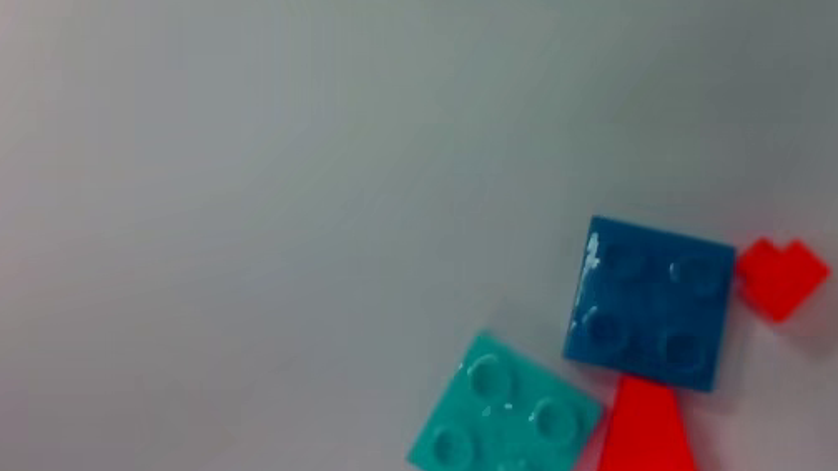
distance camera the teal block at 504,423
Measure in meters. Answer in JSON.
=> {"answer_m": 0.209}
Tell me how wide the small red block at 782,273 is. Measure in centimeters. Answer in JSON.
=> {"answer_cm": 1.7}
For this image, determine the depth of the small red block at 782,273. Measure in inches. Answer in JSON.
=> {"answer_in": 8.3}
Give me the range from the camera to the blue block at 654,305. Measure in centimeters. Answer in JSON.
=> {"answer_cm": 20.9}
